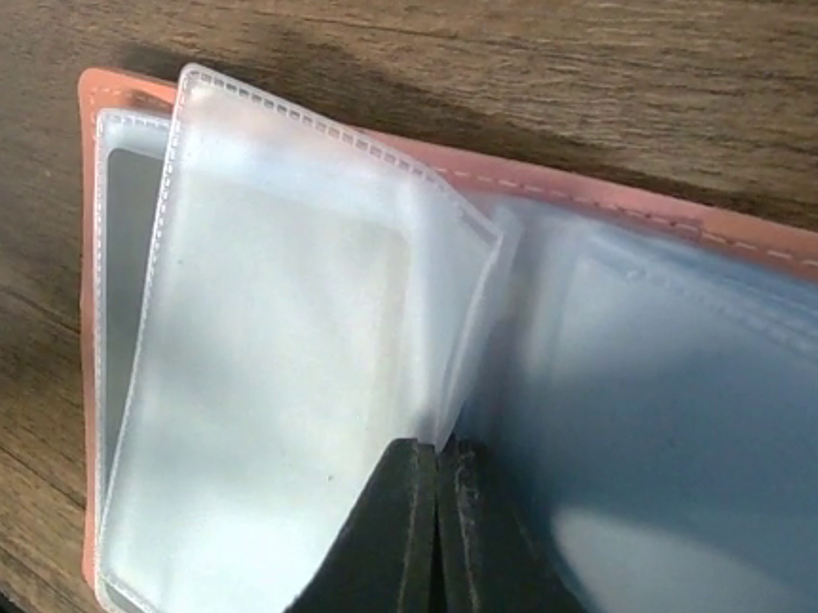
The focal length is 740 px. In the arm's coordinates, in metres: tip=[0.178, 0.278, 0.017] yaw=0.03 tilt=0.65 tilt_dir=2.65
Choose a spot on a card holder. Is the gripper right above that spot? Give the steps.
Card holder: pixel (773, 469)
Going straight down, the gripper lands at: (463, 466)
Offset right in the picture ≈ 0.039 m
Offset up in the picture ≈ 0.012 m
Picture right, in the arm's axes = (cos(yaw), sin(yaw)) = (cos(0.03), sin(0.03)) = (1.000, 0.030)
Picture up, in the arm's axes = (-sin(yaw), cos(yaw)) = (-0.030, 1.000)
Move = offset right × picture right + offset up × picture up = 0.039 × (1.000, 0.030) + 0.012 × (-0.030, 1.000) = (0.039, 0.013) m
Target = tip + move = (0.178, 0.278) + (0.039, 0.013) = (0.217, 0.291) m
Distance to move = √(0.039² + 0.013²) = 0.041 m
Lined up (within 0.02 m)? 0.041 ≥ 0.02, so no
